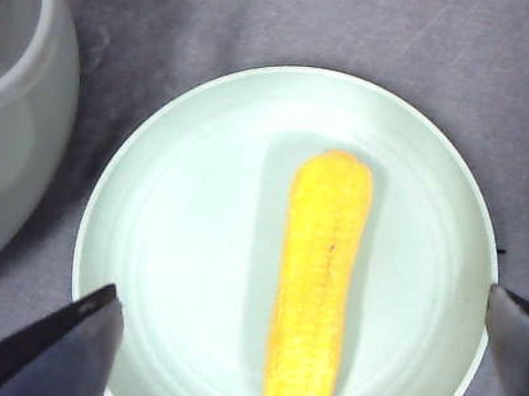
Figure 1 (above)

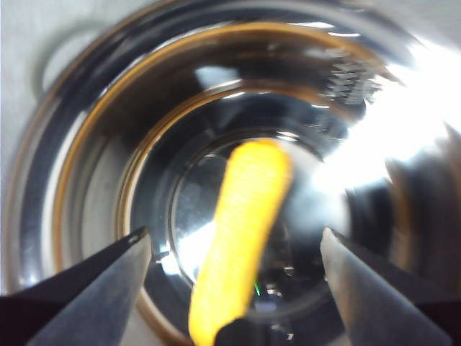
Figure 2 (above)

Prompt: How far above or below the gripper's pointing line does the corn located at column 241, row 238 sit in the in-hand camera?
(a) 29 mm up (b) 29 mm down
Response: (b)

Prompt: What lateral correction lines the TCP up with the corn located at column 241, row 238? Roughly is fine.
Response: 3 mm right

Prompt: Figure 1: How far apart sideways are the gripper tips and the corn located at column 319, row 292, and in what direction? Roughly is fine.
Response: 7 mm right

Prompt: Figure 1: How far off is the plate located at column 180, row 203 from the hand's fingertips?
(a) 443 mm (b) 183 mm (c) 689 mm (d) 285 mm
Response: (b)

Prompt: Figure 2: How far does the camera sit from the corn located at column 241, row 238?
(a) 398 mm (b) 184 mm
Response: (b)

